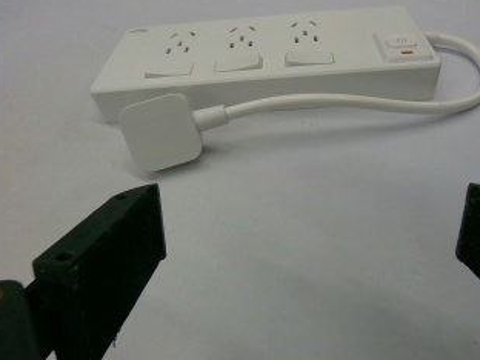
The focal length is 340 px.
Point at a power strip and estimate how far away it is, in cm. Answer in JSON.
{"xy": [193, 76], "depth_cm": 20.3}
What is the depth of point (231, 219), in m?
0.159
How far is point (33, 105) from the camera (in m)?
0.240
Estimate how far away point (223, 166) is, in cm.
18.2
